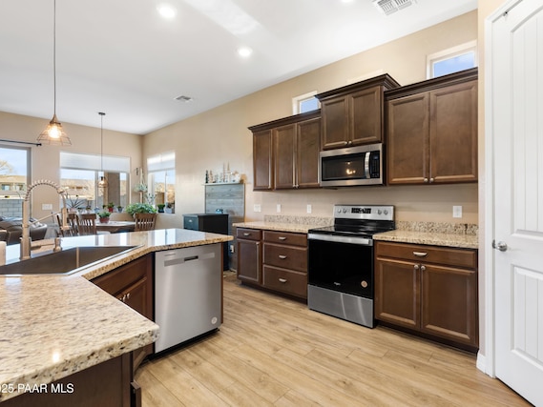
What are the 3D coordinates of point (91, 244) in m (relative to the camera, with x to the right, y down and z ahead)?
(-1.32, 0.30, 2.14)

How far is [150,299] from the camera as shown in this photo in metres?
2.11

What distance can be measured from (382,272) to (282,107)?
2.77m

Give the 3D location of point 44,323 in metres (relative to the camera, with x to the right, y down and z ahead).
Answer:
(-0.60, 0.32, 0.77)

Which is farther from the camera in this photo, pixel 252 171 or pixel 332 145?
pixel 252 171

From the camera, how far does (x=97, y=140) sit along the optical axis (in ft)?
22.3

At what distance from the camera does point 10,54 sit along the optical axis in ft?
11.5

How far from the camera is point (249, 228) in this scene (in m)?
3.81

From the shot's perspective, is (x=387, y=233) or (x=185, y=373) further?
(x=387, y=233)

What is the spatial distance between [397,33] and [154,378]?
3822 mm

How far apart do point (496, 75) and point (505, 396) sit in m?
2.05

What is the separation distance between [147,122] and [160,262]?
5.14 m

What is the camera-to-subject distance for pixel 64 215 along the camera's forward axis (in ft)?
5.94

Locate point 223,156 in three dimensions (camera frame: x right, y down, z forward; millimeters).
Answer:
(-853, -846, 5147)

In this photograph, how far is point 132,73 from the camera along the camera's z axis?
3985 millimetres

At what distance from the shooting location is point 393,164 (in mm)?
2752

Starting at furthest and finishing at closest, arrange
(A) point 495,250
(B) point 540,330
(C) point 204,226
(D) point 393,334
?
(C) point 204,226, (D) point 393,334, (A) point 495,250, (B) point 540,330

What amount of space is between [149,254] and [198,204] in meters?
3.73

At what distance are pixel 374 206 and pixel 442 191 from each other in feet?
2.30

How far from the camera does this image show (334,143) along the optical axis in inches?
122

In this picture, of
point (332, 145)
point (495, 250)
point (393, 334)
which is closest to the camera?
point (495, 250)

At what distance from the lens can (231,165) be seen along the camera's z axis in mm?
4976

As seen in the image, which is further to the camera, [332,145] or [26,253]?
[332,145]
